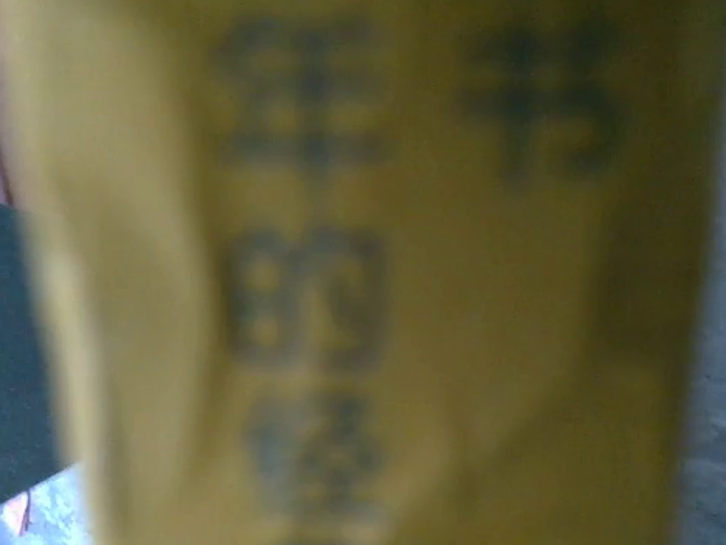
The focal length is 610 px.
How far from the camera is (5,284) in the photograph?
0.096 meters

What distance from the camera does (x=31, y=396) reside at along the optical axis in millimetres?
96

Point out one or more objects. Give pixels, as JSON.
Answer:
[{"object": "blurred cover", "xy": [382, 317]}]

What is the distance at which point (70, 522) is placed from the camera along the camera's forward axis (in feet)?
0.980

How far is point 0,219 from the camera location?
0.317ft

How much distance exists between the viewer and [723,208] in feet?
0.337

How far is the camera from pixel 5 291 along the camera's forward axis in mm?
96

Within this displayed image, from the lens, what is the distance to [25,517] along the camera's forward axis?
0.343m
